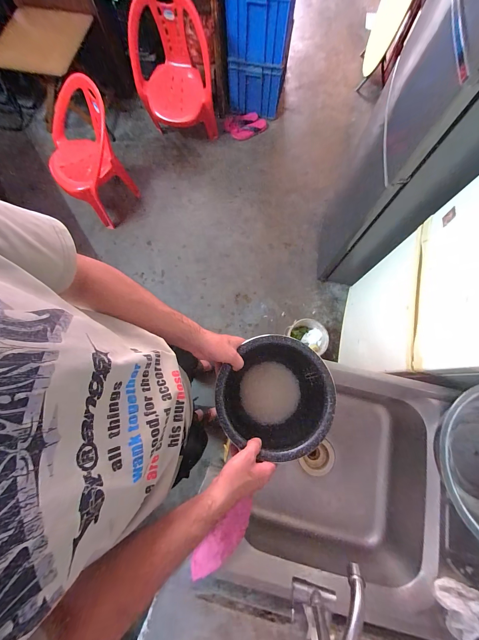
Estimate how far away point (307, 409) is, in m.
0.475
